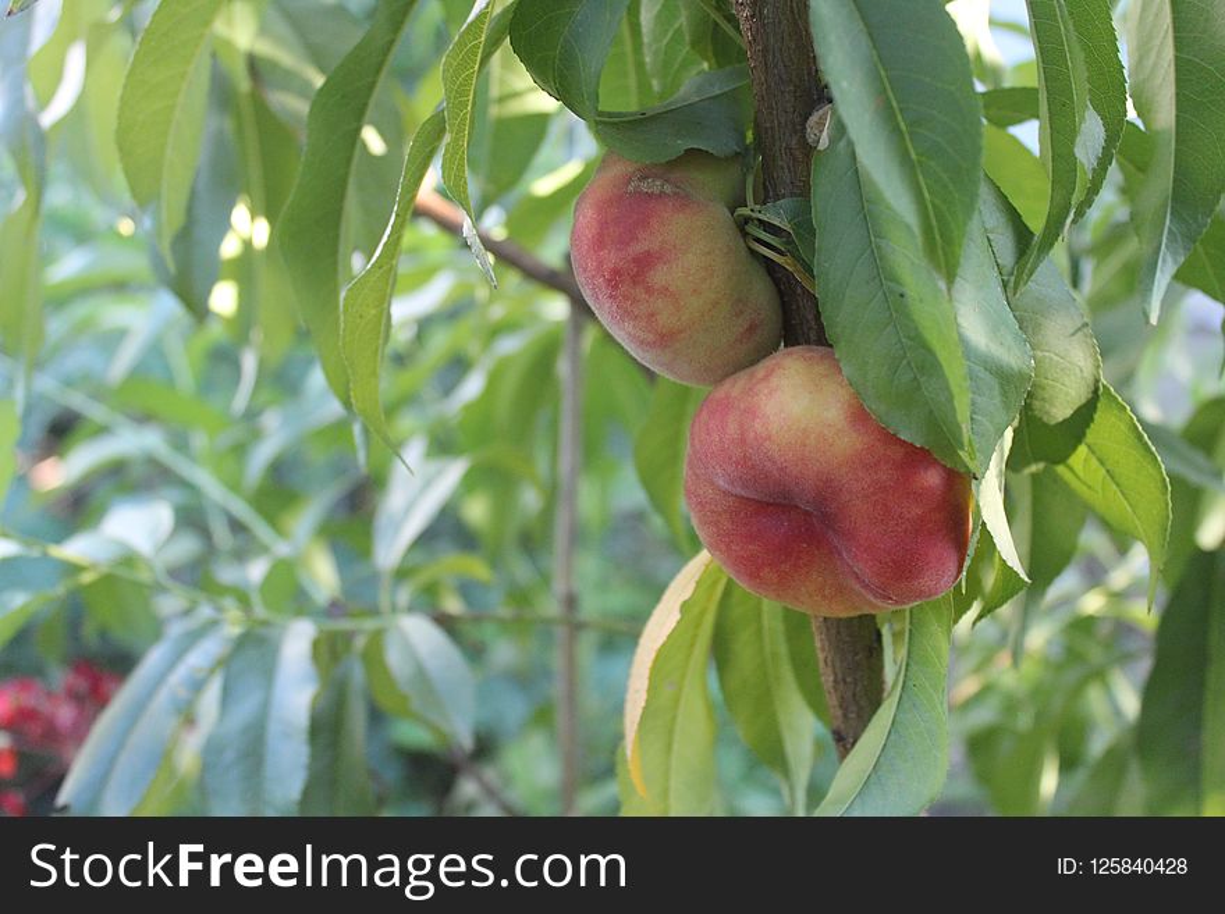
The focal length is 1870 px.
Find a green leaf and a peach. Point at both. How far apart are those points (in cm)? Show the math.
Green leaf: pixel (888, 310), depth ≈ 37.1 cm
Peach: pixel (822, 494), depth ≈ 39.2 cm
Difference across the image ≈ 3.9 cm
Depth difference = 39.2 - 37.1 = 2.1 cm
Total distance = √(difference across the image² + depth difference²) = √(3.9² + 2.1²) = 4.4 cm
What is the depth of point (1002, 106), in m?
0.51
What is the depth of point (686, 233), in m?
0.40
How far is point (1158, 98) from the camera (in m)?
0.45
